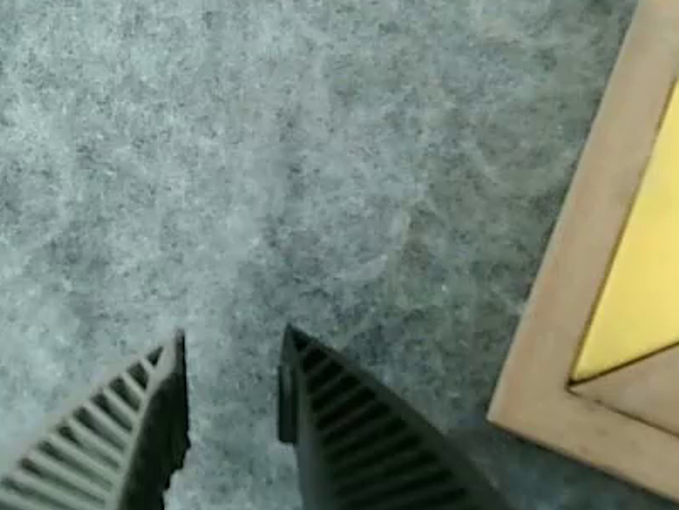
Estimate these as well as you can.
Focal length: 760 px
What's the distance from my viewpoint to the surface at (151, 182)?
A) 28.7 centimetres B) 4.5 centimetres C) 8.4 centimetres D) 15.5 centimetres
D) 15.5 centimetres
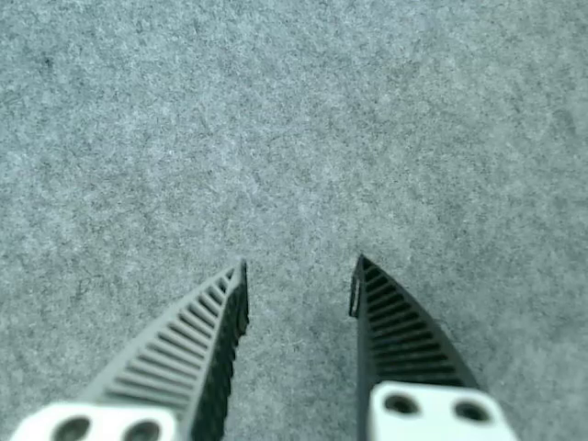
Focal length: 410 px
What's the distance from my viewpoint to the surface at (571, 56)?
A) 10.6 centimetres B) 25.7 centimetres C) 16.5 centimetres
B) 25.7 centimetres
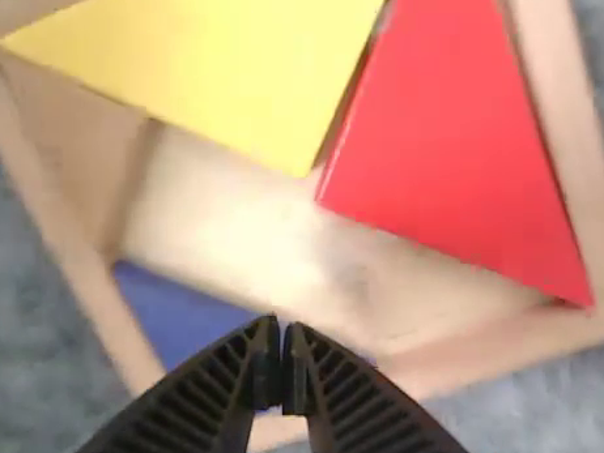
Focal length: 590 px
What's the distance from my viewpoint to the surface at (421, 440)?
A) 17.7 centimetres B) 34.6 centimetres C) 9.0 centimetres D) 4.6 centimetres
C) 9.0 centimetres
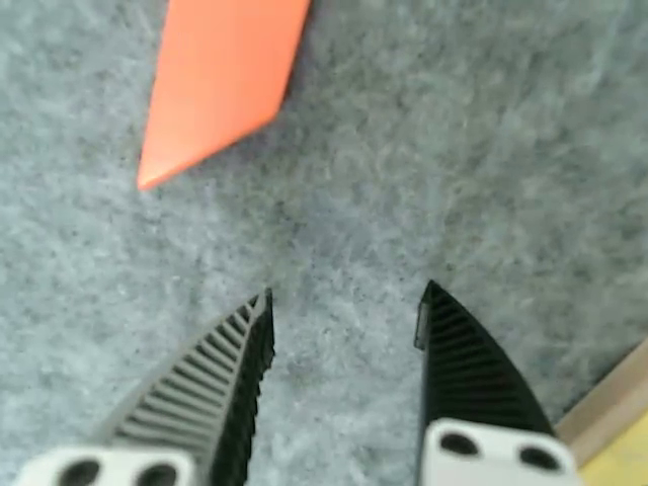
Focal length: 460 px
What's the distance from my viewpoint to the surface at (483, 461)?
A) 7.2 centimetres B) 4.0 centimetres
A) 7.2 centimetres
